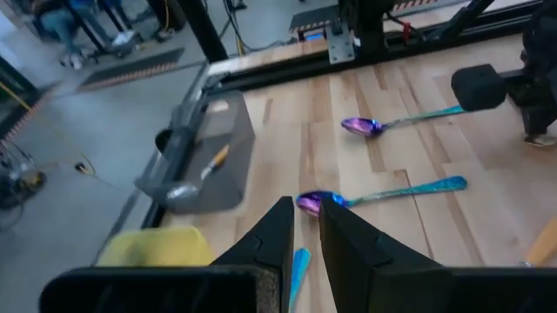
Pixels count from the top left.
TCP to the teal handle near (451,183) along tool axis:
21.0 centimetres
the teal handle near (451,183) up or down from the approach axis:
down
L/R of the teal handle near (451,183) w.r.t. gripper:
right
